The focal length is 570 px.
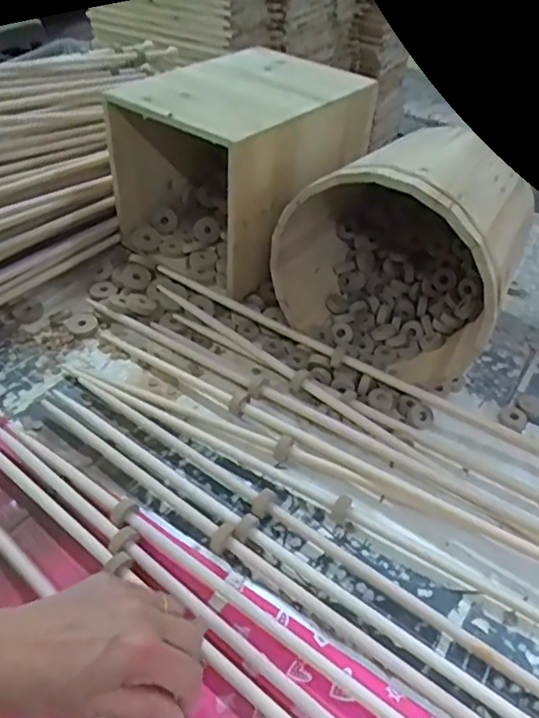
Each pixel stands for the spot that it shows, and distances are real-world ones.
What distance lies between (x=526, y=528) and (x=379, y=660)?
166mm

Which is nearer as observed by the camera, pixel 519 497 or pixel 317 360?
pixel 519 497

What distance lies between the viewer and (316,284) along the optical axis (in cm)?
65.5

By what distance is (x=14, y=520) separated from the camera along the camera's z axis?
19.59 inches

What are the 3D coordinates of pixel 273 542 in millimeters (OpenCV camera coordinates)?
(4, 156, 484)

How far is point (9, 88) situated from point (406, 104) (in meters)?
1.895

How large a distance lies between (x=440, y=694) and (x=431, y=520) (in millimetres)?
137

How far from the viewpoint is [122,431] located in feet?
1.860

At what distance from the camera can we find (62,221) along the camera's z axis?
695 millimetres

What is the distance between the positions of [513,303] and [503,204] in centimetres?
21.7

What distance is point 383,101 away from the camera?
1686 mm

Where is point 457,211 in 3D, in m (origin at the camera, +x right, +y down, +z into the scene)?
(0.154, -0.122, 0.470)

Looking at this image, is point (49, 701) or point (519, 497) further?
point (519, 497)

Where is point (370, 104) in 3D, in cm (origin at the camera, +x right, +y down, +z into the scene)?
(12.6, -31.6, 71.1)

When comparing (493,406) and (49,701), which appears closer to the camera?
(49,701)

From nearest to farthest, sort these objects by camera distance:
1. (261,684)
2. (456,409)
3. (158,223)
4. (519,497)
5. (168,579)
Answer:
(261,684)
(168,579)
(519,497)
(456,409)
(158,223)

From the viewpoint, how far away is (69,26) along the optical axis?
2.101 meters

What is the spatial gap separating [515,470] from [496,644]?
0.170 meters

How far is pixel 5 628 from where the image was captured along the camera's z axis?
0.334m

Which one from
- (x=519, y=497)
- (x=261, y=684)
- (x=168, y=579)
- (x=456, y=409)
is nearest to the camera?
(x=261, y=684)

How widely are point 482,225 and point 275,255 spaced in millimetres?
203

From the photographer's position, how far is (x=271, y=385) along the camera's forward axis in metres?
0.597

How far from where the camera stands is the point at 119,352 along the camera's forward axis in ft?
2.112
